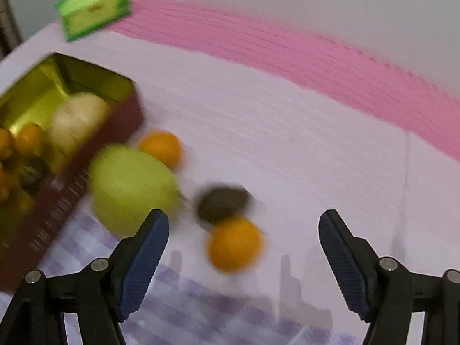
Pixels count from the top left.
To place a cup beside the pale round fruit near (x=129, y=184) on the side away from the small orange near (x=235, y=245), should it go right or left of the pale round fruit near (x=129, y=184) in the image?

Left

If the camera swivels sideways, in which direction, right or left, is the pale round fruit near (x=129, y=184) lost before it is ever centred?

Right

